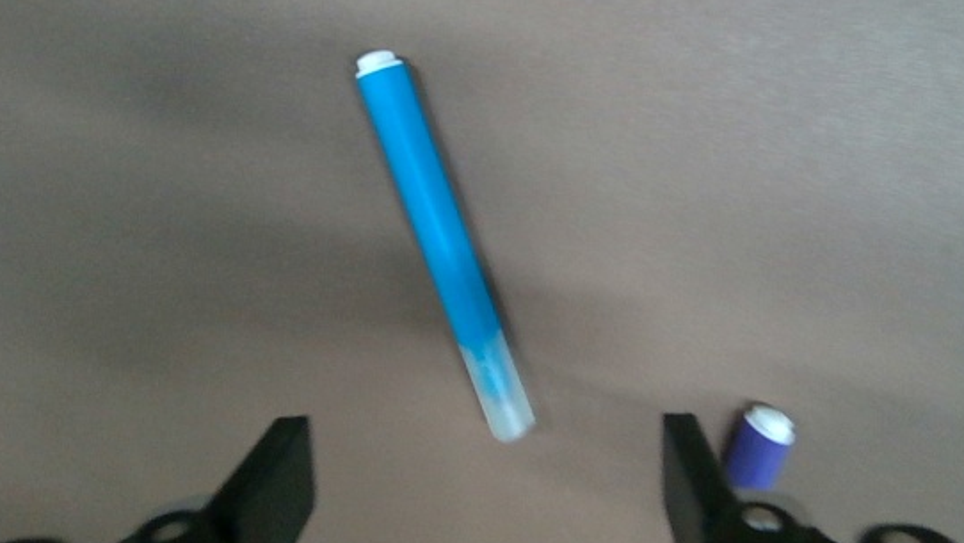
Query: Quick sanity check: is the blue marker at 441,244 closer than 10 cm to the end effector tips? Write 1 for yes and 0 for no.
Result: 1
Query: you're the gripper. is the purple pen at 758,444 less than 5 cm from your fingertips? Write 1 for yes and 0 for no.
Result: 0
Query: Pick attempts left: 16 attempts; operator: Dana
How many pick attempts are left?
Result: 16 attempts
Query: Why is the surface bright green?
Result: It isn't; it's greyish brown.
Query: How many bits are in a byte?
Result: Eight bits
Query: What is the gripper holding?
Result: Nothing
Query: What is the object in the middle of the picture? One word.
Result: Marker
